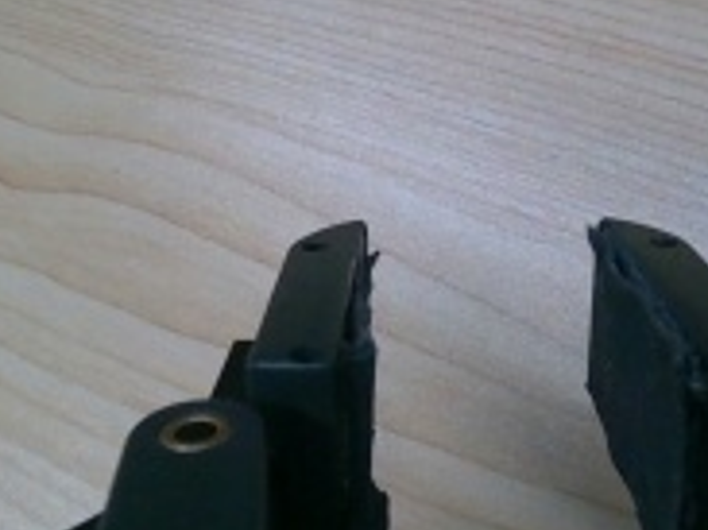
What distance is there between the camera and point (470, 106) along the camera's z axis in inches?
6.19

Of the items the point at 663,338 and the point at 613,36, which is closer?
the point at 663,338

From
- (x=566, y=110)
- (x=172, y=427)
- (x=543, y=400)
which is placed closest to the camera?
(x=172, y=427)

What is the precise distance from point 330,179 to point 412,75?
2.7 centimetres

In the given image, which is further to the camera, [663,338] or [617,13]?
[617,13]

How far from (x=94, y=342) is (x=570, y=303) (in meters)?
0.086

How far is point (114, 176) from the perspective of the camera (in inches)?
6.84

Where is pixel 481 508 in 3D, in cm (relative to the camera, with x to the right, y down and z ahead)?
(1.9, 3.7, 12.7)

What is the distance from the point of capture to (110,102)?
0.183 m

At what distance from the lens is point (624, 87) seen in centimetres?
15.0

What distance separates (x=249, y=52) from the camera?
0.178m

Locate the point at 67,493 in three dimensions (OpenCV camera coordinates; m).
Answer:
(-0.048, 0.039, 0.147)

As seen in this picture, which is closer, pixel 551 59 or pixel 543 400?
pixel 543 400

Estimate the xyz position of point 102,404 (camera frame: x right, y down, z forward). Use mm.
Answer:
(-44, 24, 152)

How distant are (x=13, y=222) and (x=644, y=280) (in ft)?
0.445

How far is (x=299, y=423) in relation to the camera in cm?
7.4

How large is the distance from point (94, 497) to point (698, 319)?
0.108 m

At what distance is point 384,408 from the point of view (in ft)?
0.452

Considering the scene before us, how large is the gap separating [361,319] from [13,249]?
107mm

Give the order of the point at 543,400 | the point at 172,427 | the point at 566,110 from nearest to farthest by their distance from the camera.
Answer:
the point at 172,427 < the point at 543,400 < the point at 566,110

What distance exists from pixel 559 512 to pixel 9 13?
6.67 inches

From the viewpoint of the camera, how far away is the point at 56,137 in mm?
183

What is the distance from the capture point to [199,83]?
0.178 metres
